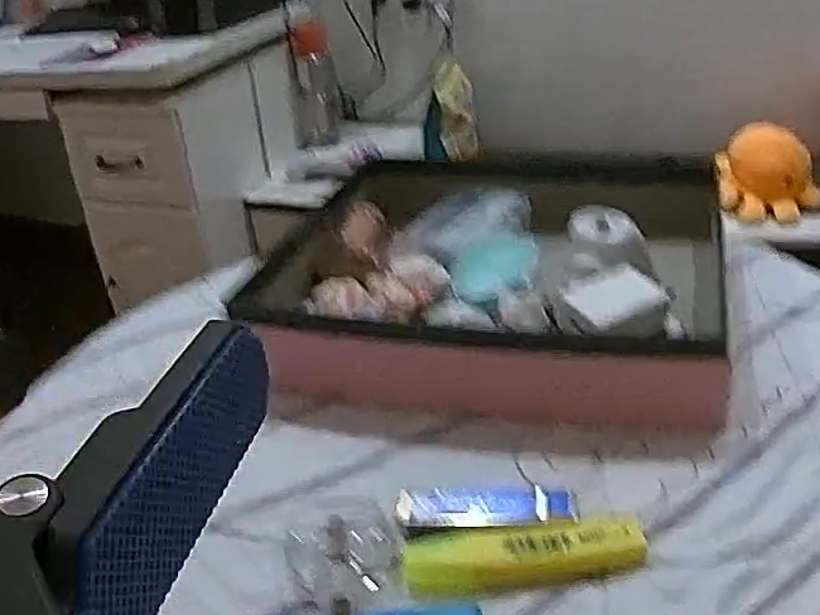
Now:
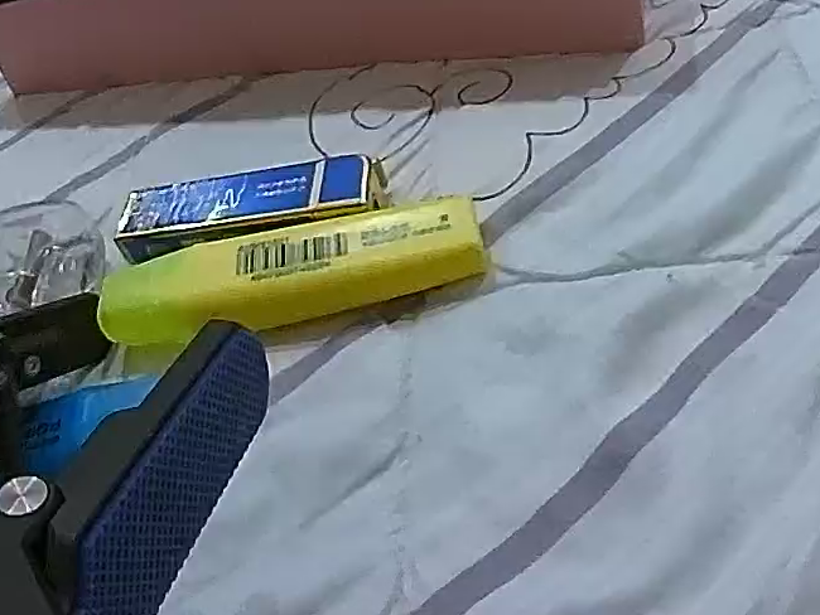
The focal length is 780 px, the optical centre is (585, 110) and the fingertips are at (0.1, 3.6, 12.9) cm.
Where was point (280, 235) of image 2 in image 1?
[527, 533]
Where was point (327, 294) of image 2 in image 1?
[559, 566]
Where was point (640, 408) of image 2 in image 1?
out of view
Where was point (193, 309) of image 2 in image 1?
[474, 569]
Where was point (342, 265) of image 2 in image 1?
[569, 551]
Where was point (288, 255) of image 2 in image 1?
[535, 545]
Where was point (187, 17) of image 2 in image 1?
[421, 375]
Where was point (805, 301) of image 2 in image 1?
[819, 579]
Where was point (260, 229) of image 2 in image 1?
[512, 529]
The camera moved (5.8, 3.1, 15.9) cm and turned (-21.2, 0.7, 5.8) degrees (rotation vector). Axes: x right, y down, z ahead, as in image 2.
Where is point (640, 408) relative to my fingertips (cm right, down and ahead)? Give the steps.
In image 1: out of view, so can't triangulate
Estimated depth: about 14.4 cm
Right of the camera: about 1.1 cm
Down from the camera: about 5.8 cm
From the fingertips = (right, down, depth) - fingertips = (1.1, 5.8, 14.4) - (0.1, 3.6, 12.9) = (1.0, 2.2, 1.5) cm
Between the fingers? no
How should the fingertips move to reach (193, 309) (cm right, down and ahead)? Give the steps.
In image 1: (474, 569)
Lens distortion: too large to triangulate
Estimated depth: about 16.3 cm
Right of the camera: about -9.2 cm
Down from the camera: about 4.7 cm
From the fingertips = (right, down, depth) - fingertips = (-9.2, 4.7, 16.3) - (0.1, 3.6, 12.9) = (-9.3, 1.1, 3.4) cm
Between the fingers? no
